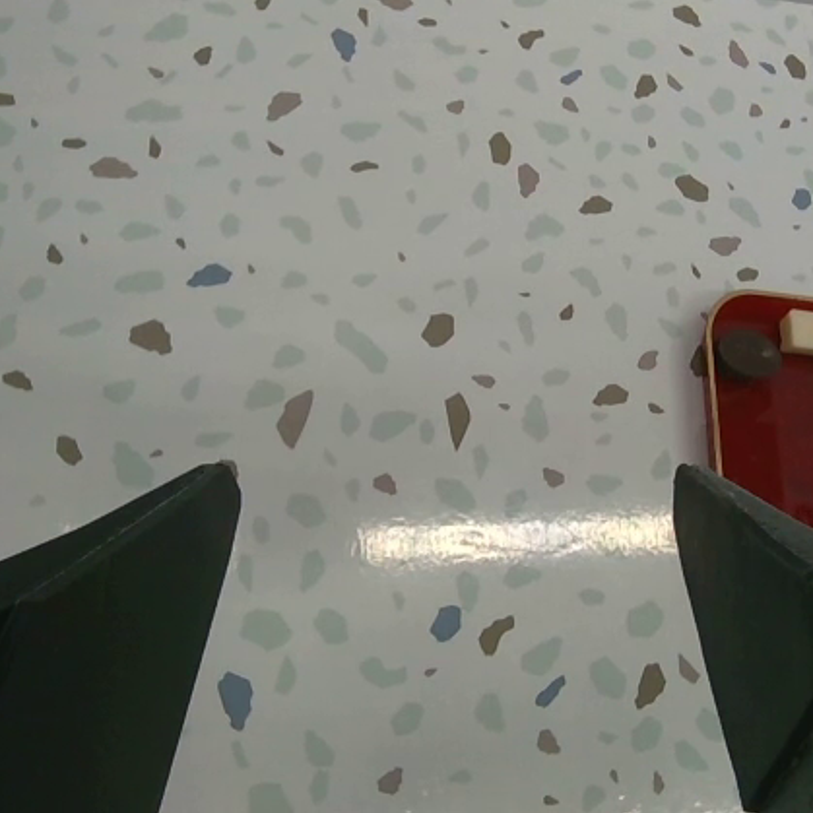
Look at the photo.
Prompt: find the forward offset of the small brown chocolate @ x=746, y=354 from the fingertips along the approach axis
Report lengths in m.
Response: Approximately 0.173 m

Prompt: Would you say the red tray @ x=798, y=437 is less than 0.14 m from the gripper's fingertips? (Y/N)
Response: N

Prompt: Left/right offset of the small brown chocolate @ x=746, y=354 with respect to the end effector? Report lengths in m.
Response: 0.137 m right

